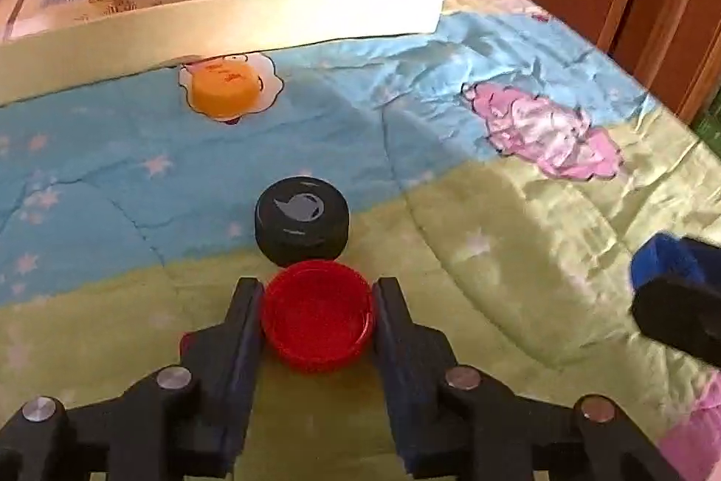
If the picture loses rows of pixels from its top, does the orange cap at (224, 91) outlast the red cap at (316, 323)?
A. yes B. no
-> B
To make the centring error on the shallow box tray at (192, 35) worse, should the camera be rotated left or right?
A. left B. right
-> B
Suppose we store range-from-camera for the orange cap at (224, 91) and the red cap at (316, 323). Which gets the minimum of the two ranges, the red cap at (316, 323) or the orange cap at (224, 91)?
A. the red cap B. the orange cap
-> A
